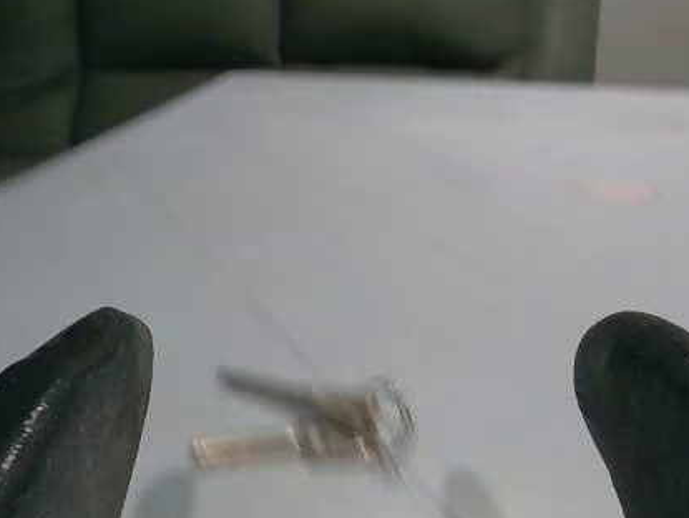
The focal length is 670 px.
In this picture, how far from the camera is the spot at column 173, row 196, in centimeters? It's roughly 40.9 centimeters from the lens.
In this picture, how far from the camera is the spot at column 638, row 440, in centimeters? It's roughly 8.6 centimeters from the lens.
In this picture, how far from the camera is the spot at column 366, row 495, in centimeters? It's roughly 18.3 centimeters from the lens.
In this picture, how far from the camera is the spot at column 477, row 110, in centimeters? It's roughly 76.8 centimeters from the lens.
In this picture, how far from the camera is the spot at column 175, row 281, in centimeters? It's roughly 30.1 centimeters from the lens.
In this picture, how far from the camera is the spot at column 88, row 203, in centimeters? It's roughly 39.4 centimeters from the lens.
